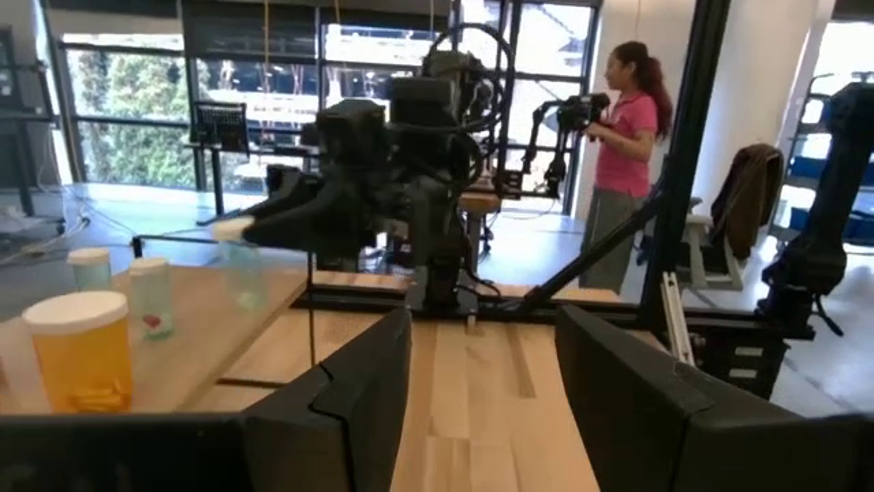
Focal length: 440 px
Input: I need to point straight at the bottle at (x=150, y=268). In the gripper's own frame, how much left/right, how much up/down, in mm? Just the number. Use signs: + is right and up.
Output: [-231, -71]
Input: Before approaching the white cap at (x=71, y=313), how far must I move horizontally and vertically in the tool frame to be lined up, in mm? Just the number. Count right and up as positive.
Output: [-211, -58]
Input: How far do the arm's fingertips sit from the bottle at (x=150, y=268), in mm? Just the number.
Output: 319
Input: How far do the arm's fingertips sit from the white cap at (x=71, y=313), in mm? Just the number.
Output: 247
